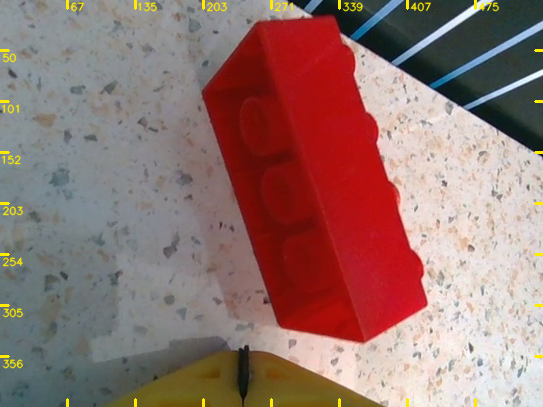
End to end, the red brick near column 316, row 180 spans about 6.4cm.
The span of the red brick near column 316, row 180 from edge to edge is 3.6cm.
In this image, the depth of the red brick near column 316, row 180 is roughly 7.8cm.
